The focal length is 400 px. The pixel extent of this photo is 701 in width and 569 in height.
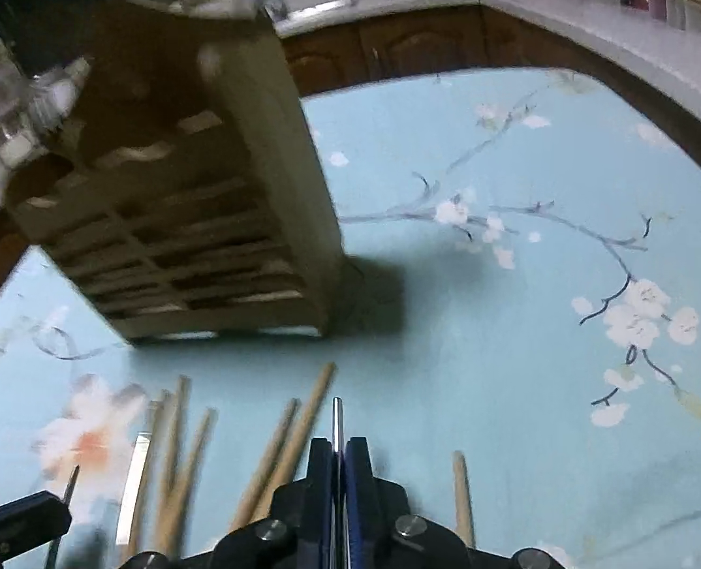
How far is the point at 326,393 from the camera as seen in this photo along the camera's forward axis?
17.2 cm

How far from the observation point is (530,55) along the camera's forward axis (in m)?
0.67

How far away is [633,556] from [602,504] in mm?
25

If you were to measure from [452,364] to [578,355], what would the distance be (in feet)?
0.19

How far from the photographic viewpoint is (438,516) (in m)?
0.12

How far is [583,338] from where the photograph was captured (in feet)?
0.52

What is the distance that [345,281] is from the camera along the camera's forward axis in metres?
0.22

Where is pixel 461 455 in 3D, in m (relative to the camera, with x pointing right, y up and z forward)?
(0.043, -0.063, 0.137)

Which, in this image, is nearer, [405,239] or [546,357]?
[546,357]

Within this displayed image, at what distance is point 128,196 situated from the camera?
14.5 cm

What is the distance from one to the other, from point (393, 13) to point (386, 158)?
3.032ft

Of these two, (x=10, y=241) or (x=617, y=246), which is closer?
(x=617, y=246)

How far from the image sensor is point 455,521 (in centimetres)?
12.0

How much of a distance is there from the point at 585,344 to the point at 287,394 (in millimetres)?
138

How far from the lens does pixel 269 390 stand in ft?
0.59

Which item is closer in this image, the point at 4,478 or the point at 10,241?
the point at 4,478

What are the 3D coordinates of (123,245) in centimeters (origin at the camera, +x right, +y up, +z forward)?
(-10.5, 2.2, 16.7)

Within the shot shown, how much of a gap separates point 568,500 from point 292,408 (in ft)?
0.40

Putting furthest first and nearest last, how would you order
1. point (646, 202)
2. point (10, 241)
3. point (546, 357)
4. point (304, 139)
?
point (10, 241) → point (646, 202) → point (304, 139) → point (546, 357)

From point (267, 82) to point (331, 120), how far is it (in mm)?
274

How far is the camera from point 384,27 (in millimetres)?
972

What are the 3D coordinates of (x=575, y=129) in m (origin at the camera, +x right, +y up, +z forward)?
(0.193, 0.141, 0.292)

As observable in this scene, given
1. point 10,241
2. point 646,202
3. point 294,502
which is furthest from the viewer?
point 10,241
